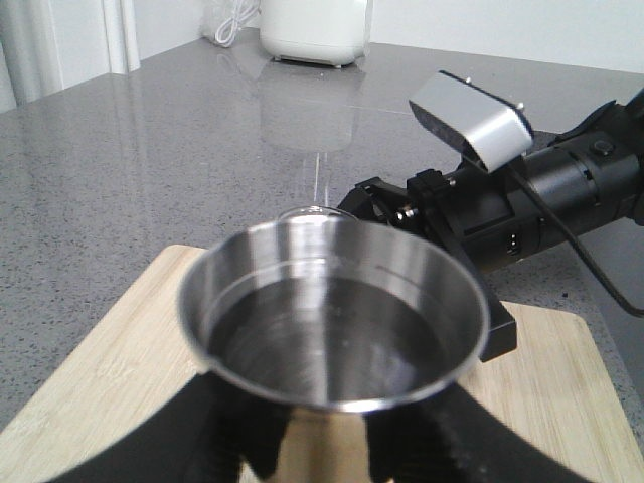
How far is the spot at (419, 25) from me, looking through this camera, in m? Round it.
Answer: About 1.21 meters from the camera.
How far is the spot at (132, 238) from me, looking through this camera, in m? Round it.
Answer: About 0.38 meters from the camera.
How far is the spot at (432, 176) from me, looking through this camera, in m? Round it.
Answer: About 0.28 meters from the camera.
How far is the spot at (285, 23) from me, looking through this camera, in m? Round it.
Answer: About 0.91 meters from the camera.
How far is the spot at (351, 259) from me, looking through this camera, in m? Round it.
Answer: About 0.12 meters from the camera.
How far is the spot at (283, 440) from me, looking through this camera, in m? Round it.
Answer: About 0.07 meters from the camera.
